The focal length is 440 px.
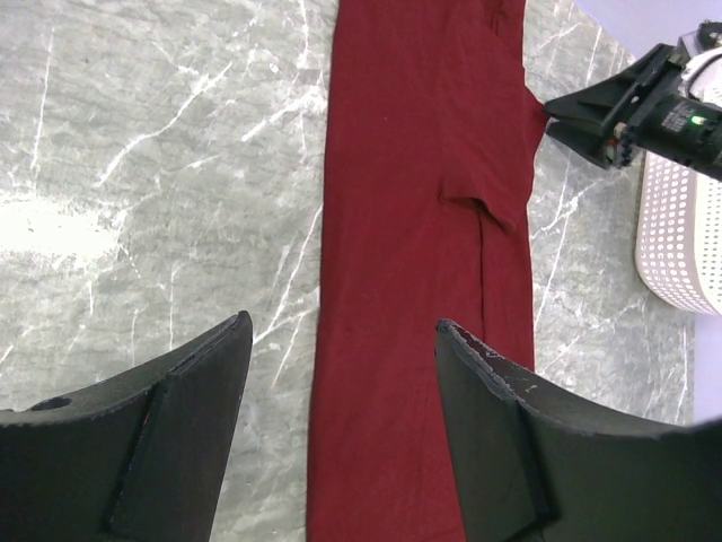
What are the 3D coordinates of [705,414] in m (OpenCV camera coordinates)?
(0.574, 0.234, 0.724)

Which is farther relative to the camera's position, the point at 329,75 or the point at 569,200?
the point at 569,200

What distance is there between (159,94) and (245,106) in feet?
0.196

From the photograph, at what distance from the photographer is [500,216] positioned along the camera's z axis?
457 millimetres

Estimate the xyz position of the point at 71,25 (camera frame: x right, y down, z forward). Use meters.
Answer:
(-0.179, -0.154, 0.271)

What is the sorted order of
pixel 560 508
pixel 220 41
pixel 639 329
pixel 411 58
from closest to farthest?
pixel 560 508, pixel 220 41, pixel 411 58, pixel 639 329

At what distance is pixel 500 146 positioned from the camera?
47.0cm

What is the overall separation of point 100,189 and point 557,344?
1.608 ft

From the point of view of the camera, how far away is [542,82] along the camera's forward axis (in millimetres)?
535

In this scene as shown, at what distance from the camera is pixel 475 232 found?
1.475 ft

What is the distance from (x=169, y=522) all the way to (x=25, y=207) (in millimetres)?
244

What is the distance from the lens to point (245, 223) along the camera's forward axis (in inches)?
12.78

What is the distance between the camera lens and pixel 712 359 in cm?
73.0

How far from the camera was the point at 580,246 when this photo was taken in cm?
56.0

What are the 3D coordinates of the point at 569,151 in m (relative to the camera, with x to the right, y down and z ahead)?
(0.267, -0.155, 0.558)

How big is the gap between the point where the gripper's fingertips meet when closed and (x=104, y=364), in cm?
19.9

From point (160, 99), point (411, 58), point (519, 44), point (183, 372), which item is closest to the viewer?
point (183, 372)

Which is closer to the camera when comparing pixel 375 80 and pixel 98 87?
pixel 98 87

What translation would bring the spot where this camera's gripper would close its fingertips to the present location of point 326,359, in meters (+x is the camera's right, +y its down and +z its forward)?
(-0.020, 0.051, 0.205)

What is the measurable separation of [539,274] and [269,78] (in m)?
0.362

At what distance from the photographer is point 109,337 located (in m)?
0.274

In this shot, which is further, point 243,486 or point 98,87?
point 243,486

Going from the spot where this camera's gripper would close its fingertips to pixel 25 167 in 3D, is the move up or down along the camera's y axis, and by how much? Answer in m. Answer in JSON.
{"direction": "up", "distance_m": 0.080}

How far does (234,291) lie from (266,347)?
0.158ft

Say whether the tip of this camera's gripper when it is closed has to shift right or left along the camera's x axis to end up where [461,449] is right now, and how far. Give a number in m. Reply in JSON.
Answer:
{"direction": "right", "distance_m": 0.032}

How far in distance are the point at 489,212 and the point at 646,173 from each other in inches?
14.08

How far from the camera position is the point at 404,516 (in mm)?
387
